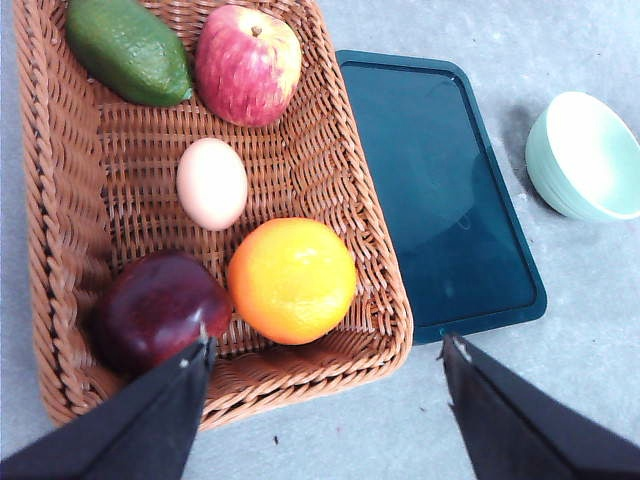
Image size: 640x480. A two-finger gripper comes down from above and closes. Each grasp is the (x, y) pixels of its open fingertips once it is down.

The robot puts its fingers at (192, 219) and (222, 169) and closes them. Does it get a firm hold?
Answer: No

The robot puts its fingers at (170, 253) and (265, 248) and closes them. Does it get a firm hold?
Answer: No

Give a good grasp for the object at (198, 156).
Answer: [[156, 198], [253, 189]]

